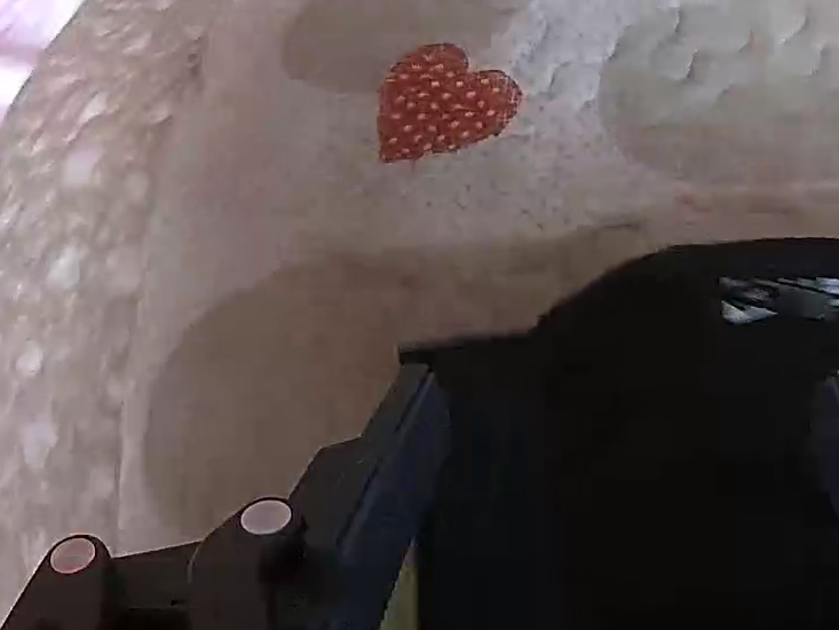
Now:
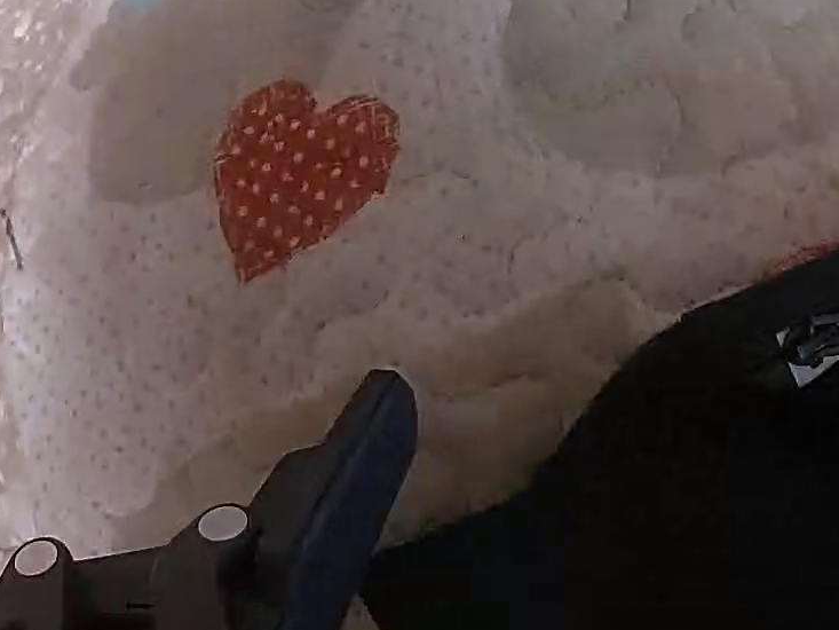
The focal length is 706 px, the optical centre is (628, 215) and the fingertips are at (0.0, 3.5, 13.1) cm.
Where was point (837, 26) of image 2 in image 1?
[821, 123]
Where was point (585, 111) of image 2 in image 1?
[643, 129]
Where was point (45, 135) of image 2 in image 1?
[239, 16]
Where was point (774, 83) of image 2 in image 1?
[768, 146]
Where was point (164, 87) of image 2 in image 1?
[352, 17]
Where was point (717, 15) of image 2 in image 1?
[743, 95]
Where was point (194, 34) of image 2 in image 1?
out of view
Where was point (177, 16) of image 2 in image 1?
out of view
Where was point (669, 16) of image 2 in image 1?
[713, 86]
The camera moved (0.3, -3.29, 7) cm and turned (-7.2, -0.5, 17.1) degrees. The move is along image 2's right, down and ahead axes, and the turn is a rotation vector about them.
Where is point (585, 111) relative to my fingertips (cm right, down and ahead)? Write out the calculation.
In image 1: (643, 129)
Lens distortion: small
Without the rotation = (643, 129) rotated by (7.2, 0.5, -17.1) degrees = (610, 37)
Shift in y = 37 - 111 = -74 px
Pixels from centre = 37 - 215 = -178 px
Depth = (focal length * move down - pixels from centre * move ahead) / shift = (706 * (-3.29) - (-178) * 7) / (-74) = (-2322.74 - (-1246)) / (-74) = -1076.74 / (-74) = 14.6 cm
Right of the camera = (x - centre x) * depth / focal length = (585 - 628) * 14.6 / 706 = -0.9 cm
Down from the camera = (y - centre y) * depth / focal length = (111 - 215) * 14.6 / 706 = -2.2 cm
Offset = (right, down, depth) - fingertips = (-0.9, -2.2, 14.6) - (0.0, 3.5, 13.1) = (-0.9, -5.7, 1.5) cm
Between the fingers? no
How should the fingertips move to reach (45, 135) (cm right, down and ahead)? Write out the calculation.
In image 1: (239, 16)
Lens distortion: too large to triangulate
Depth ~ 14.7 cm
Right of the camera ~ -16.4 cm
Down from the camera ~ -2.2 cm
Offset = (right, down, depth) - fingertips = (-16.4, -2.2, 14.7) - (0.0, 3.5, 13.1) = (-16.4, -5.7, 1.6) cm
Between the fingers? no
